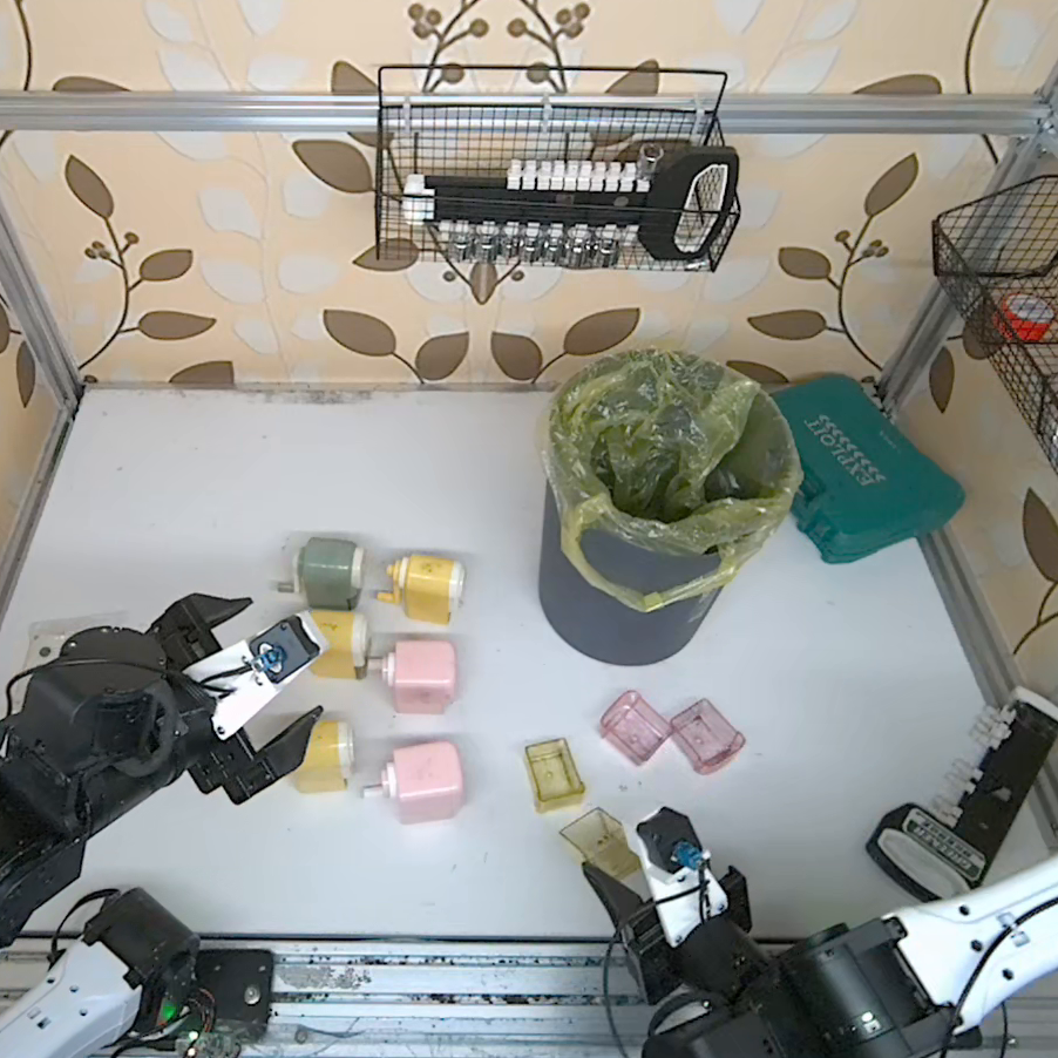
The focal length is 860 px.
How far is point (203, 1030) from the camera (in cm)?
73.3
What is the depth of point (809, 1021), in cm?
52.8
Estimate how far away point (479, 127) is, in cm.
93.2
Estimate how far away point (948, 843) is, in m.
0.827
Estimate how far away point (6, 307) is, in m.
1.120
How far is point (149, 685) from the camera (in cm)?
46.8
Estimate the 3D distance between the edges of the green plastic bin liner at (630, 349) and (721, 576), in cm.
23.9
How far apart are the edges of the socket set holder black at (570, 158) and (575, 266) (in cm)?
11.3
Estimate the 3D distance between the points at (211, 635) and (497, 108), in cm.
63.6
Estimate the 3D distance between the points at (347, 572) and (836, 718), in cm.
54.0
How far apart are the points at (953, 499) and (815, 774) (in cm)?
40.4
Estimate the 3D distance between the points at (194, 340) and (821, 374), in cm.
89.1
